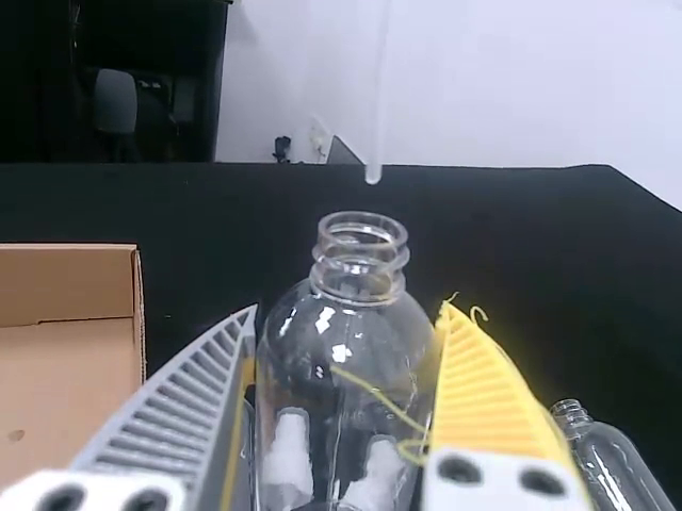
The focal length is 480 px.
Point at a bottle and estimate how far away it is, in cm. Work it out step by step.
Pixel: (346, 340)
Opposite edges: (257, 361), (424, 361)
Span in the image = 424 − 257 = 167 px
Real span ≈ 3.9 cm
Distance from the camera = focal length × real span ÷ span in the image = 480 × 3.9 ÷ 167 = 11.2 cm
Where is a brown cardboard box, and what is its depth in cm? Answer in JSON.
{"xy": [71, 322], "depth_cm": 29.9}
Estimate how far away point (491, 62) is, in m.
0.945
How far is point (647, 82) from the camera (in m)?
0.722
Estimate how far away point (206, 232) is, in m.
0.420
